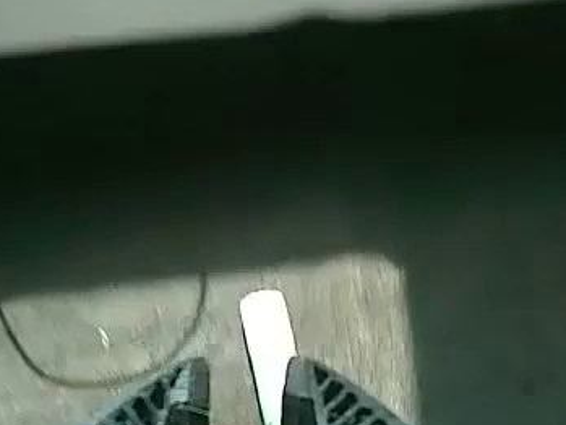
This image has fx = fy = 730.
how far away is the surface at (308, 399) from the camera in this shot
(Unit: centimeters)
11.7 centimetres.
how far away is the surface at (255, 268) from the camera in this shot
(Unit: centimeters)
34.2 centimetres.
how far away is the surface at (270, 179) from the camera in this shot
(Unit: centimeters)
36.5 centimetres.
how far away is the surface at (550, 224) from the camera in this shot
(Unit: centimeters)
34.9 centimetres.
how far away is the surface at (344, 346) from the camera in this shot
(Unit: centimeters)
32.2 centimetres.
how far away is the surface at (433, 23) from the camera in this shot
(Unit: centimeters)
41.2 centimetres.
Camera distance of the surface at (414, 96) in centimeters?
38.8 centimetres.
